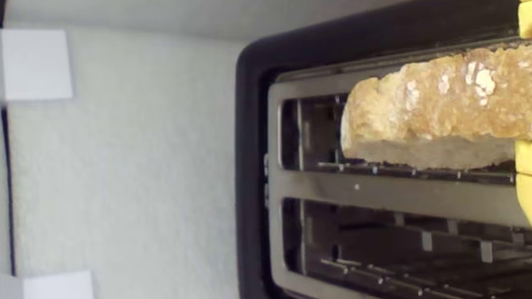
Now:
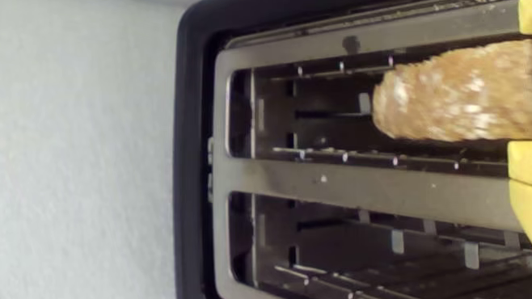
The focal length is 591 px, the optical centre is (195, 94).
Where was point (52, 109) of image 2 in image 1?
[133, 130]
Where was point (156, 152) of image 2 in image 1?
[218, 166]
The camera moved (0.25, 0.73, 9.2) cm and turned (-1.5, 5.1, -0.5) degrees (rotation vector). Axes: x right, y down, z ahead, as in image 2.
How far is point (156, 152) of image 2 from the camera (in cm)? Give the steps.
Same point in image 1: (218, 166)
Lens distortion: small
Corrected for the turn = (218, 166) rotated by (1.5, -5.1, 0.5) degrees = (165, 150)
Shift in x = 165 - 156 = 9 px, too small to triangulate
Depth by eye ≈ 49.1 cm
